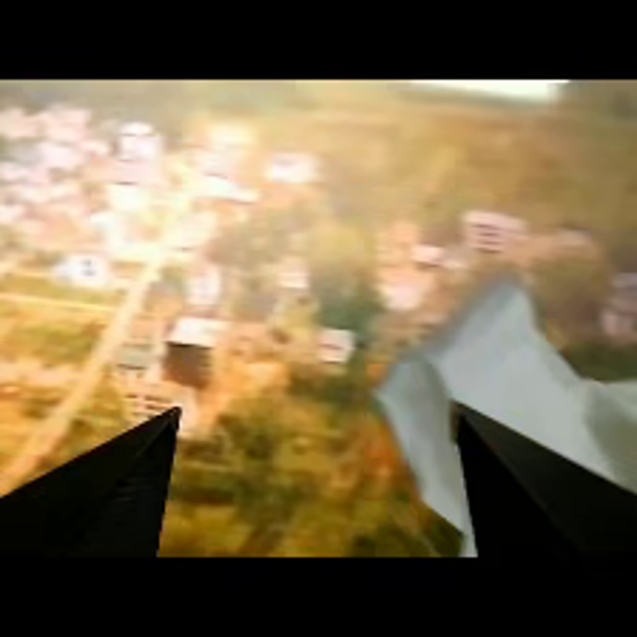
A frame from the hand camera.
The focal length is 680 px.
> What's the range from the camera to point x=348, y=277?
about 0.386 m
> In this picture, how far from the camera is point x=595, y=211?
about 0.405 m
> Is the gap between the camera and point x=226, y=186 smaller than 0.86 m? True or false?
true
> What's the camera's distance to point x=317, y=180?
about 0.372 m
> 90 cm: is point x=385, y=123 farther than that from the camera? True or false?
false
